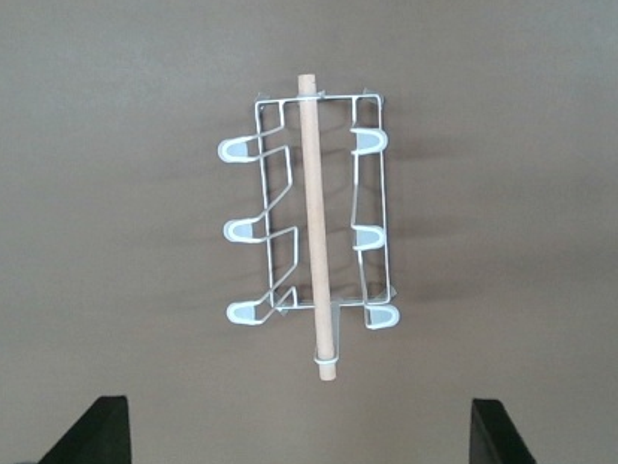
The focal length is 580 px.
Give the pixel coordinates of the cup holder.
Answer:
[308, 218]

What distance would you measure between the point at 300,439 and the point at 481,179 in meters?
0.369

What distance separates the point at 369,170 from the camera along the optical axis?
0.621m

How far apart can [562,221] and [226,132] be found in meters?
0.379

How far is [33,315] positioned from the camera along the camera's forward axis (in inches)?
26.95

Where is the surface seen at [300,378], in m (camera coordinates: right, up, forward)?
(-0.009, -0.170, 0.679)

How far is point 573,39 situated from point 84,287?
60.1 centimetres

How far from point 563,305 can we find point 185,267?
0.427 m

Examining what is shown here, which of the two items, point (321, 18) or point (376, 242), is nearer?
point (376, 242)

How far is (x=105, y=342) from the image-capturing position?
2.249 feet

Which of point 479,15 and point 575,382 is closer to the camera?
point 479,15

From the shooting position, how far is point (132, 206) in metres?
0.650

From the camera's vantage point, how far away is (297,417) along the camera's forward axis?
689 mm

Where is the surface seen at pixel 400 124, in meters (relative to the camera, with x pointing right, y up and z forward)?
(0.098, 0.115, 0.611)

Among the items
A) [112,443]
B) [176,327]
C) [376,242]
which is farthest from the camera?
[176,327]

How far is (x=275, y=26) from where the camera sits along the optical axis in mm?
600

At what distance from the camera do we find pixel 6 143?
0.645 m

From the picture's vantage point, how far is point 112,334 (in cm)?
68.3
